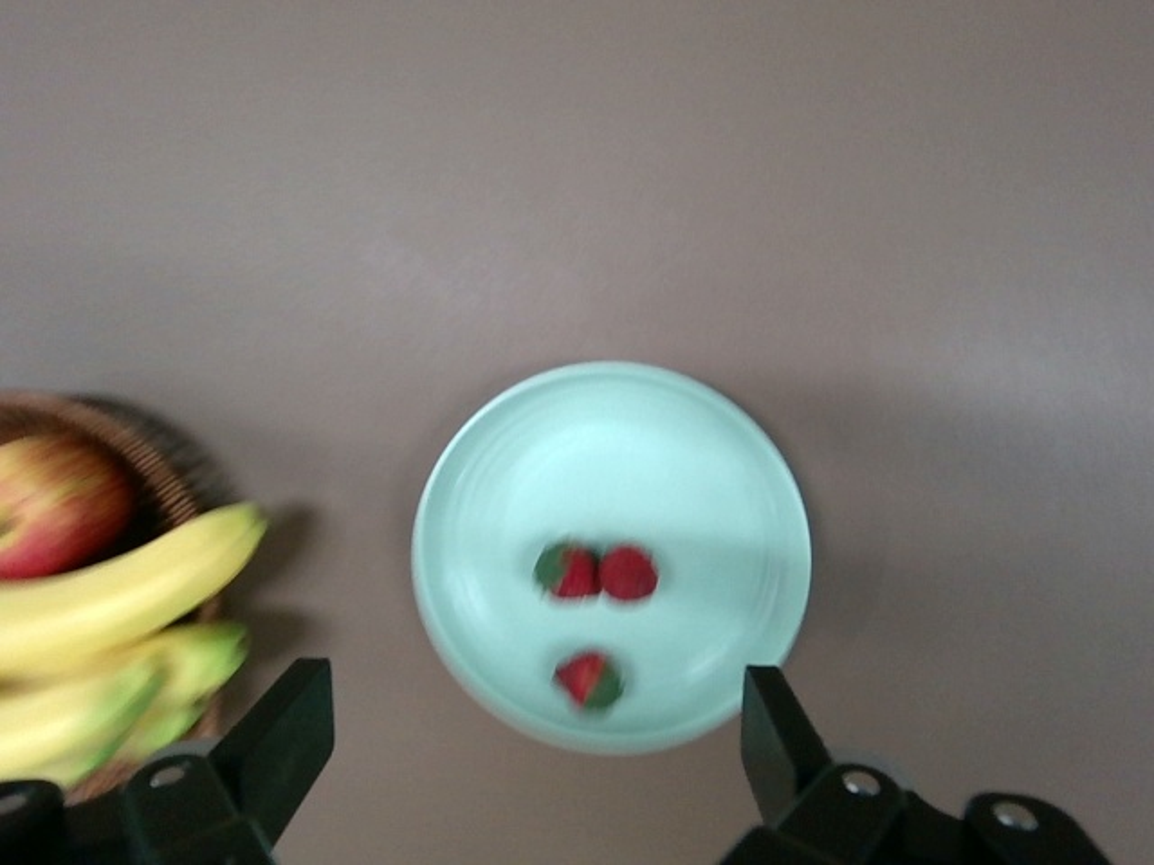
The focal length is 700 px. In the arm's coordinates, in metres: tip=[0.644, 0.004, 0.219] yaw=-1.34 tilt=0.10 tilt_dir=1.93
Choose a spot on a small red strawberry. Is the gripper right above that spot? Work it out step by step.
Small red strawberry: at (590, 676)
Spot straight below the gripper: (602, 519)
Error right in the picture ≈ -0.007 m
Error up in the picture ≈ -0.081 m
Picture right, in the arm's axes = (cos(yaw), sin(yaw)) = (cos(-1.34), sin(-1.34)) = (0.229, -0.973)
Picture up, in the arm's axes = (-sin(yaw), cos(yaw)) = (0.973, 0.229)
Move = error right × picture right + error up × picture up = -0.007 × (0.229, -0.973) + (-0.081) × (0.973, 0.229) = (-0.080, -0.012) m
Target = tip + move = (0.644, 0.004) + (-0.080, -0.012) = (0.564, -0.008) m
Distance to move = √((-0.080)² + (-0.012)²) = 0.081 m
Lined up (within 0.02 m)? 0.081 ≥ 0.02, so no
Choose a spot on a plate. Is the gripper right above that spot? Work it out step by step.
Plate: at (603, 455)
Spot straight below the gripper: (602, 519)
Error right in the picture ≈ 0.000 m
Error up in the picture ≈ 0.035 m
Picture right, in the arm's axes = (cos(yaw), sin(yaw)) = (cos(-1.34), sin(-1.34)) = (0.229, -0.973)
Picture up, in the arm's axes = (-sin(yaw), cos(yaw)) = (0.973, 0.229)
Move = error right × picture right + error up × picture up = 0.000 × (0.229, -0.973) + 0.035 × (0.973, 0.229) = (0.034, 0.008) m
Target = tip + move = (0.644, 0.004) + (0.034, 0.008) = (0.678, 0.012) m
Distance to move = √(0.034² + 0.008²) = 0.035 m
Lined up (within 0.02 m)? 0.035 ≥ 0.02, so no
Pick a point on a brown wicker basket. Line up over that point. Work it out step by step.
Brown wicker basket: at (134, 437)
Spot straight below the gripper: (602, 519)
Error right in the picture ≈ -0.243 m
Error up in the picture ≈ 0.048 m
Picture right, in the arm's axes = (cos(yaw), sin(yaw)) = (cos(-1.34), sin(-1.34)) = (0.229, -0.973)
Picture up, in the arm's axes = (-sin(yaw), cos(yaw)) = (0.973, 0.229)
Move = error right × picture right + error up × picture up = -0.243 × (0.229, -0.973) + 0.048 × (0.973, 0.229) = (-0.009, 0.247) m
Target = tip + move = (0.644, 0.004) + (-0.009, 0.247) = (0.635, 0.251) m
Distance to move = √((-0.009)² + 0.247²) = 0.247 m
Lined up already (within 0.02 m)? 0.247 ≥ 0.02, so no
